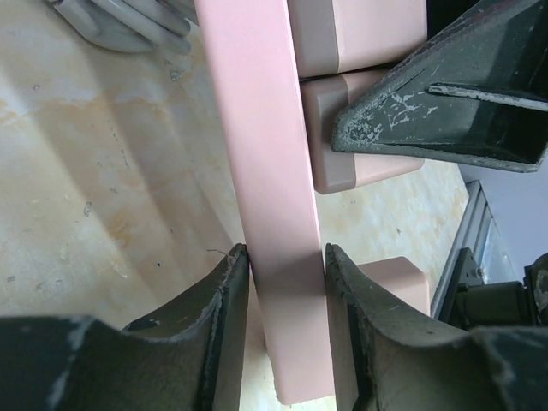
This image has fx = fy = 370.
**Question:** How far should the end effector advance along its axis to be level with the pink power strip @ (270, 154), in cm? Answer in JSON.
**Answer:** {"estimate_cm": 1.0}

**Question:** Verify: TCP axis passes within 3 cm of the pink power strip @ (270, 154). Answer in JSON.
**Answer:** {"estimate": false}

